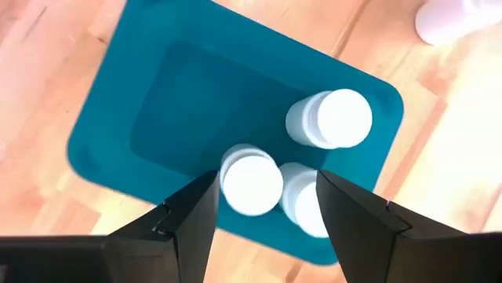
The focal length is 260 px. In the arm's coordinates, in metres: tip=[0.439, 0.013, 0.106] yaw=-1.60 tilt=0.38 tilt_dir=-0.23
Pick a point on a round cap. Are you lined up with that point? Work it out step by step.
Round cap: at (252, 185)
Going straight down, the gripper lands at: (261, 172)
Error right in the picture ≈ -0.006 m
Error up in the picture ≈ -0.007 m
Picture right, in the arm's axes = (cos(yaw), sin(yaw)) = (cos(-1.60), sin(-1.60)) = (-0.029, -1.000)
Picture up, in the arm's axes = (-sin(yaw), cos(yaw)) = (1.000, -0.029)
Move = error right × picture right + error up × picture up = -0.006 × (-0.029, -1.000) + (-0.007) × (1.000, -0.029) = (-0.007, 0.006) m
Goal = tip + move = (0.439, 0.013) + (-0.007, 0.006) = (0.432, 0.019) m
Distance to move = √((-0.007)² + 0.006²) = 0.009 m
Lined up (within 0.02 m)? 0.009 < 0.02, so yes
